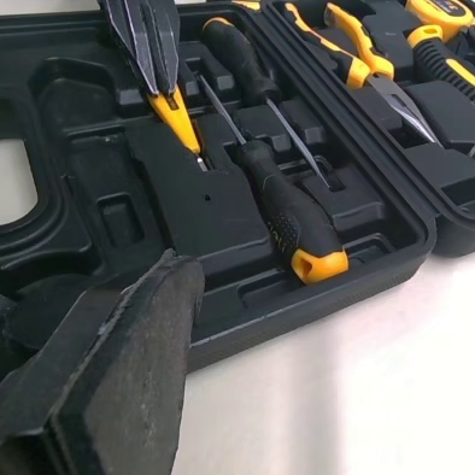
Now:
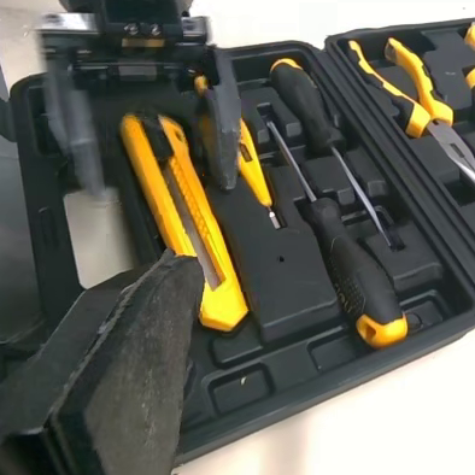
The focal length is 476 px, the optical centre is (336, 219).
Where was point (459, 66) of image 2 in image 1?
[400, 29]
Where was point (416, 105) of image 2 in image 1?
[355, 59]
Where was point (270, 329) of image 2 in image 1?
hidden
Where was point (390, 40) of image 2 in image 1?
[328, 5]
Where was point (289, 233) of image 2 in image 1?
[218, 174]
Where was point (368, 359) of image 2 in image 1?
[302, 293]
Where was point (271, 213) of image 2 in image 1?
[199, 159]
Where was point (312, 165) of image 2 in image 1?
[244, 113]
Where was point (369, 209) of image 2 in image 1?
[306, 153]
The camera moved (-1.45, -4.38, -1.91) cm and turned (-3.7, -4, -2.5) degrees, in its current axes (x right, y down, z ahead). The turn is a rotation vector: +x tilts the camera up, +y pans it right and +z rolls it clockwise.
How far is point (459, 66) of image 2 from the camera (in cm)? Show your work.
In image 1: (400, 29)
Lens distortion: small
Without the rotation = (400, 29) rotated by (3.7, 4, 2.5) degrees = (446, -6)
Parallax in y = -6 − 66 = -72 px
Pixels from centre = -6 − 219 = -225 px
Depth = (focal length × move down − pixels from centre × move ahead) ÷ parallax = (476 × (-4.38) − (-225) × (-1.91)) ÷ (-72) = (-2084.88 − 429.75) ÷ (-72) = -2514.63 ÷ (-72) = 34.9 cm
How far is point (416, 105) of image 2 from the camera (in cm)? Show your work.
In image 1: (355, 59)
Lens distortion: small
Without the rotation = (355, 59) rotated by (3.7, 4, 2.5) degrees = (397, 25)
Parallax in y = 25 − 105 = -80 px
Pixels from centre = 25 − 219 = -194 px
Depth = (focal length × move down − pixels from centre × move ahead) ÷ parallax = (476 × (-4.38) − (-194) × (-1.91)) ÷ (-80) = (-2084.88 − 370.54) ÷ (-80) = -2455.42 ÷ (-80) = 30.7 cm
